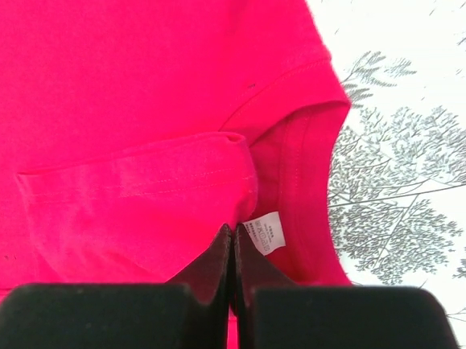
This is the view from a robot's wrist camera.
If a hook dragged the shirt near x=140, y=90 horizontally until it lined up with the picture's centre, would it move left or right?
Right
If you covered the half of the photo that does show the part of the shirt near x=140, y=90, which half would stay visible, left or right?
Right
